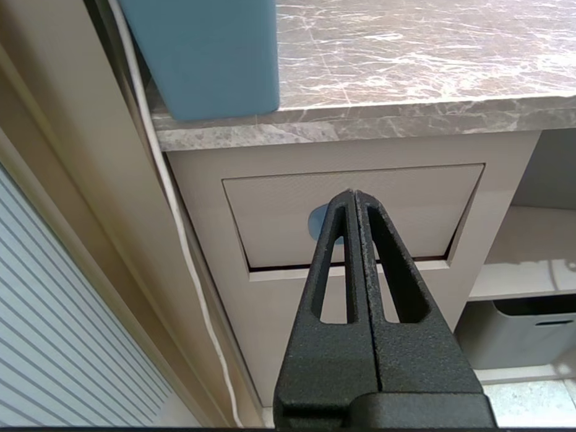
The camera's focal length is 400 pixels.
Does the camera see the point at (520, 223) from a shorter distance than the point at (60, 44)? Return a boolean. false
Which is the more faraway one, the point at (534, 46) or the point at (269, 75)? the point at (534, 46)
Tell me the distance from the viewpoint to the point at (452, 196). 0.495 m
need distance the point at (60, 44) to the point at (126, 330) 0.357 m
How far are the point at (534, 46) and the point at (398, 28) from each other? 0.150 m
